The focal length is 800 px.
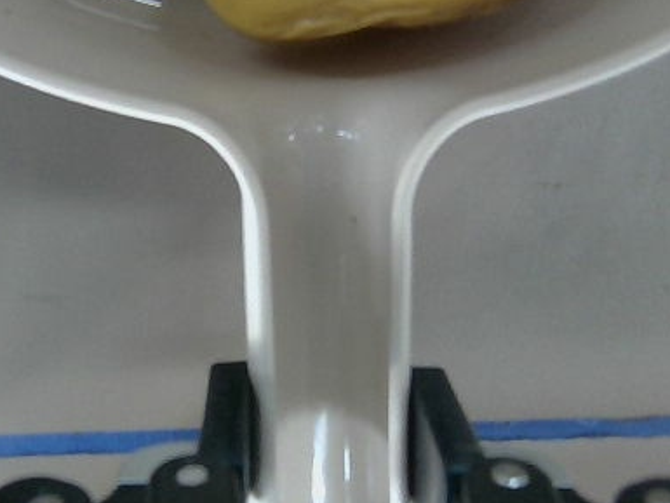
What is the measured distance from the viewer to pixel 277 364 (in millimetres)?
149

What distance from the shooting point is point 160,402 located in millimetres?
265

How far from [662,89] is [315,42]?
0.442 ft

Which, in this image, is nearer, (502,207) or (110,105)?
(110,105)

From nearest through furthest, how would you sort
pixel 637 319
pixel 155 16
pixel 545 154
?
pixel 155 16
pixel 545 154
pixel 637 319

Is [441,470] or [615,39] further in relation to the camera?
[615,39]

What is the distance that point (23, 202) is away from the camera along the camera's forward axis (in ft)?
0.79

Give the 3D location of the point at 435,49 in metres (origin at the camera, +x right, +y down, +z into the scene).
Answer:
(0.020, -0.041, 0.165)

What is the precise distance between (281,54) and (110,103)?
0.139 ft

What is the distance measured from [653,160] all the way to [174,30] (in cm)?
16.2

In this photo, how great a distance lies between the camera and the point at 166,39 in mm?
173

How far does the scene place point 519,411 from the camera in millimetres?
283

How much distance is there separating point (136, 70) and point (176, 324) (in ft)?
0.40

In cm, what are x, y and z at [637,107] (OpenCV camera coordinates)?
(9.3, -4.5, 25.7)

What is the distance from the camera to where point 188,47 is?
0.17 metres

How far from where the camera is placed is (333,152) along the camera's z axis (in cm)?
15.0

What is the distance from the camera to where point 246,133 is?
147mm

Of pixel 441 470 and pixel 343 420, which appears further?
pixel 343 420

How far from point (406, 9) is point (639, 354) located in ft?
0.58

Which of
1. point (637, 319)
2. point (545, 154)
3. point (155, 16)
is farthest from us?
point (637, 319)

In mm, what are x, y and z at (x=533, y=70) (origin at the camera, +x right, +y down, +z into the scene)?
(36, -33, 149)

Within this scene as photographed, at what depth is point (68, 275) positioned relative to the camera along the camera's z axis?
24.8 centimetres

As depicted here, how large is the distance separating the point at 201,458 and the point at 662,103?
0.664 feet
